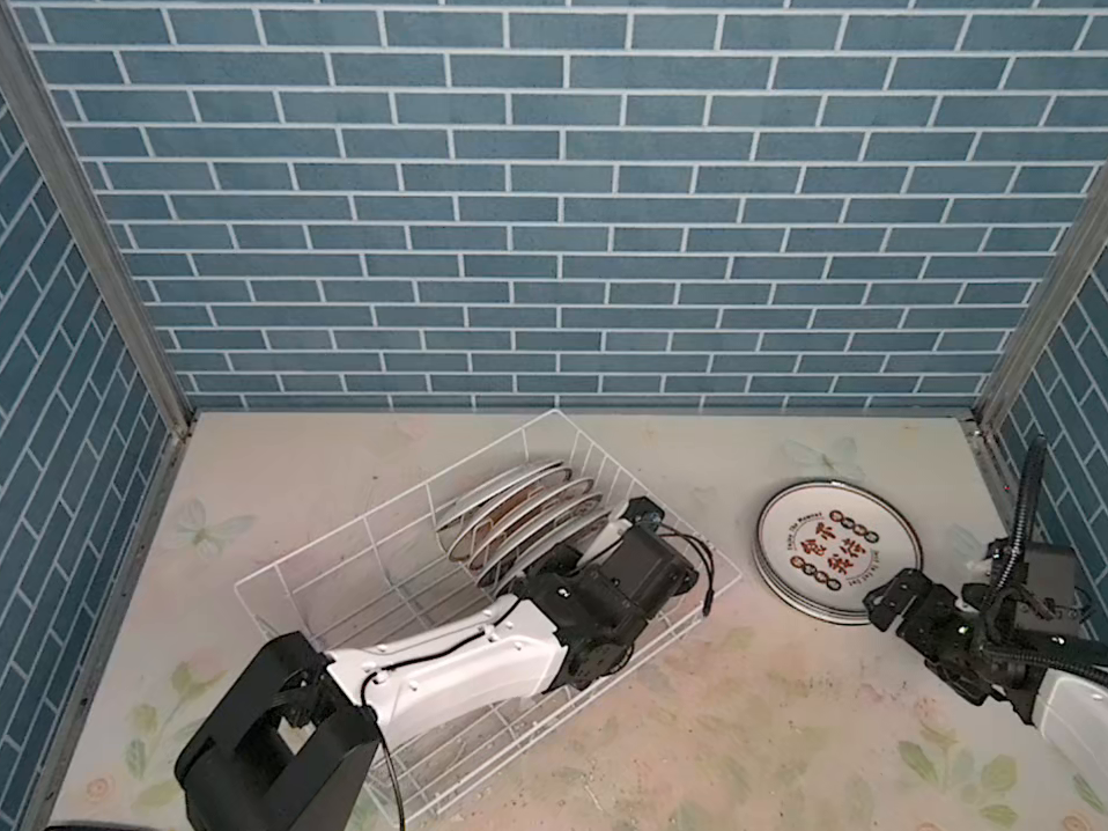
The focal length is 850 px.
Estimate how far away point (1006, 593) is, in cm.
68.9
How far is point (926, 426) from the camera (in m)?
1.23
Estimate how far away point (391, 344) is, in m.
1.19
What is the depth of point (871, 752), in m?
0.92
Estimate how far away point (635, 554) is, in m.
0.69
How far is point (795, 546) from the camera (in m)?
1.05
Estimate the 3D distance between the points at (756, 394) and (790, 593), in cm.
37.6
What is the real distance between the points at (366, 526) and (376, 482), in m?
0.19
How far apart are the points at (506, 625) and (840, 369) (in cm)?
80.9
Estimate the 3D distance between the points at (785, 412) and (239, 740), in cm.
98.9
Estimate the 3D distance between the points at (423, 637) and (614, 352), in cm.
71.2
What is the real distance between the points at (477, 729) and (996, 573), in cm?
52.6
